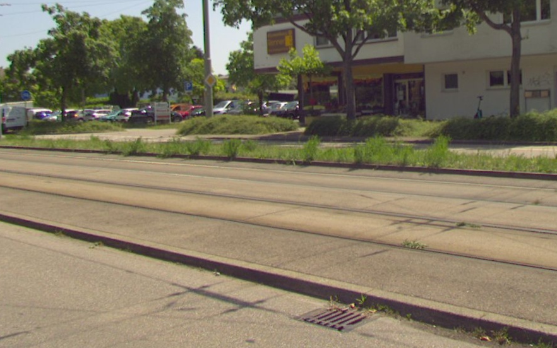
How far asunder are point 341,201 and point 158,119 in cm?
4000

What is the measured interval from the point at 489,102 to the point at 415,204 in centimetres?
2472

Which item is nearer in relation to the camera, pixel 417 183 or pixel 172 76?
pixel 417 183

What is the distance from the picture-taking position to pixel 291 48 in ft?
126

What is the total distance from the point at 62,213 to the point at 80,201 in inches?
50.7

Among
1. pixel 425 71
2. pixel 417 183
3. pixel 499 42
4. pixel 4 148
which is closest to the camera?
pixel 417 183

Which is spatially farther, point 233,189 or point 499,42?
point 499,42

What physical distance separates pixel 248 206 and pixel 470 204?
3243mm

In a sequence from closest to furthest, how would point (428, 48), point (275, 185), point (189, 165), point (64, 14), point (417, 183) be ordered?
point (417, 183) < point (275, 185) < point (189, 165) < point (428, 48) < point (64, 14)

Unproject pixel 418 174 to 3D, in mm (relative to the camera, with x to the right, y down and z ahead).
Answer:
(2754, 2, 12240)

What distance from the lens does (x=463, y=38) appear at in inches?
1182

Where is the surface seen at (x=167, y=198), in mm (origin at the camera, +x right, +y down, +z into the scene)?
(-1810, 383, 10740)

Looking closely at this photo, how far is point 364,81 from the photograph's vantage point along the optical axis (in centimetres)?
3748

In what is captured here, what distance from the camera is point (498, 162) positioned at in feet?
39.2

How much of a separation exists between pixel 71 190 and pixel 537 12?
2288cm

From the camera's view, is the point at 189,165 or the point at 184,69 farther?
the point at 184,69

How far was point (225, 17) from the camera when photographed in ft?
86.4

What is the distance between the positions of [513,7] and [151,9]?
33785 millimetres

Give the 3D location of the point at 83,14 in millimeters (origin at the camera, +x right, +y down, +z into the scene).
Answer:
(-14663, -11710, 48048)

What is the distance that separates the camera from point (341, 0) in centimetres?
2892

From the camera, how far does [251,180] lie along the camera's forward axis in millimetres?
12685

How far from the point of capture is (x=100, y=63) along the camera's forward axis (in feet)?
164

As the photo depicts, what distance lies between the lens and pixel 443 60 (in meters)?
31.0
